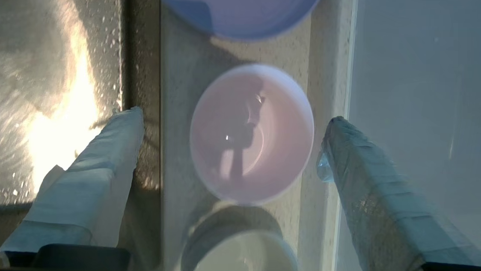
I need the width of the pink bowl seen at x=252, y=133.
About 0.120 m, judging by the image.
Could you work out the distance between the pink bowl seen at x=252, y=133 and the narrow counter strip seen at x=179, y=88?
Approximately 0.091 m.
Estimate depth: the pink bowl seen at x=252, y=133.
The camera is 0.296 m from the pink bowl seen at x=252, y=133.
